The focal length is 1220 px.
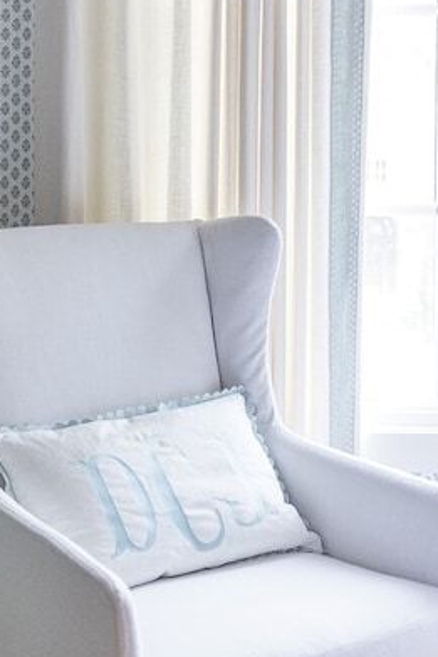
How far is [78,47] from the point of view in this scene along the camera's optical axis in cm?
264

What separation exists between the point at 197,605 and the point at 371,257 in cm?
118

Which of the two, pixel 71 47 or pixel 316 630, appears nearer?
pixel 316 630

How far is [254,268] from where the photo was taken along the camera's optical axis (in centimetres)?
247

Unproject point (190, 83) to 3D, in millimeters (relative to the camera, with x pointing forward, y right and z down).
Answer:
(2676, -62, -545)

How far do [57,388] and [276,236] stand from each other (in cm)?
54

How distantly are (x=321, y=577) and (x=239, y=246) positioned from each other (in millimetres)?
673

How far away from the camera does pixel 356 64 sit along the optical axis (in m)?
2.71

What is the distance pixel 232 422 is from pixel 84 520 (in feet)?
1.28

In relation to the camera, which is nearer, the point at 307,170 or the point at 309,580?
the point at 309,580

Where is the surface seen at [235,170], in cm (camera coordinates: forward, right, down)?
(269, 4, -35)

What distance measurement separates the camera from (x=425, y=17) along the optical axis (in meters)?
2.88

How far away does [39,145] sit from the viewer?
2.73m

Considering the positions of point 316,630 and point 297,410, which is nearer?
point 316,630

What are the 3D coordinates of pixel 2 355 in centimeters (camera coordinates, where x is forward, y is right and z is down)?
(224, -40, 5)

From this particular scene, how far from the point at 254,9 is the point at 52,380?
944 millimetres

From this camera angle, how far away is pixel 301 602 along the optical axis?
206 cm

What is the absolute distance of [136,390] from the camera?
2.40 metres

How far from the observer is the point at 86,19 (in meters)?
2.66

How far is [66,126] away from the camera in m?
2.66

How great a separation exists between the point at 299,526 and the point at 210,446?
22cm
